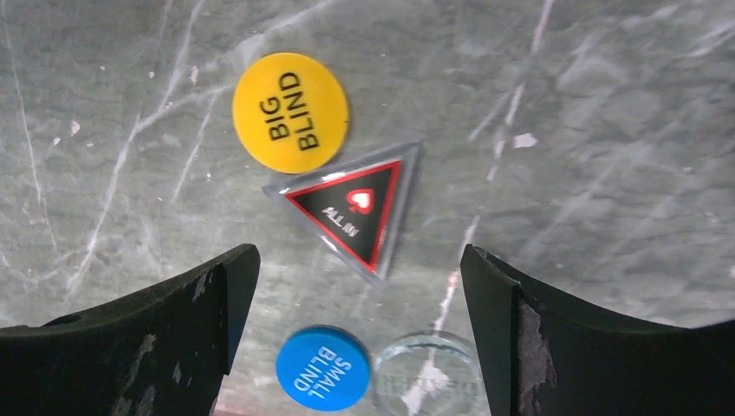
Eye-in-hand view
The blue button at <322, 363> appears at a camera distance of 19.5 cm.
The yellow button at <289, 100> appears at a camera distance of 15.7 cm.
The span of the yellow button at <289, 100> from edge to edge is 5.0 cm.
